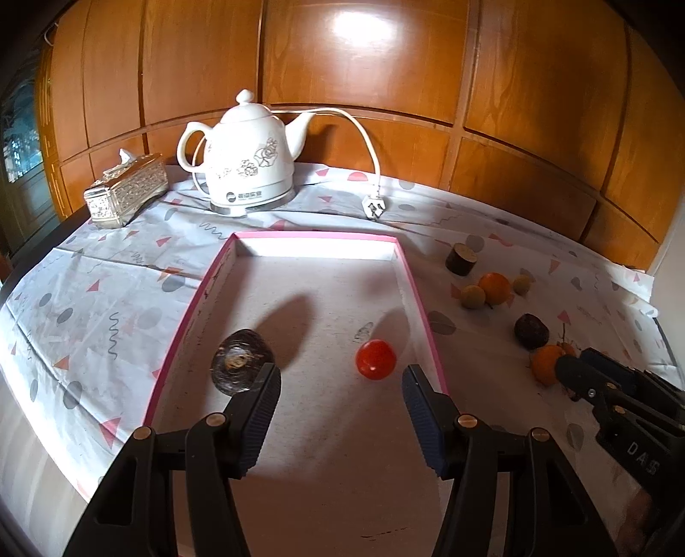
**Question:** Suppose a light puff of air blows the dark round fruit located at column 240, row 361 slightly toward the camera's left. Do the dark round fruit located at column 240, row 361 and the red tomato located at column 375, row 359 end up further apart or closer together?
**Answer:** further apart

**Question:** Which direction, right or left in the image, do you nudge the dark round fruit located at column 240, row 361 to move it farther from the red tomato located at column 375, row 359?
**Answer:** left

